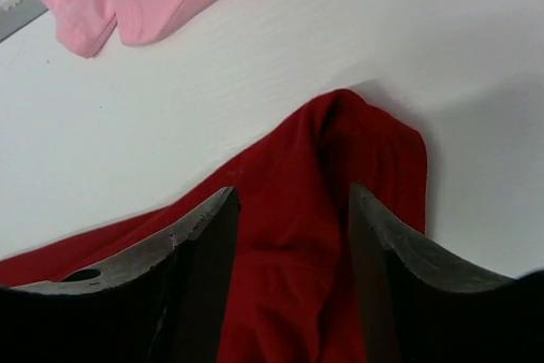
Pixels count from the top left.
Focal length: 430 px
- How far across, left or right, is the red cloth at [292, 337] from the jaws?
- Left by 0.4 centimeters.
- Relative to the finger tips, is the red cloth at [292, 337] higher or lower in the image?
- Lower.
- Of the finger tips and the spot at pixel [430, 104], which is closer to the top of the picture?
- The spot at pixel [430, 104].
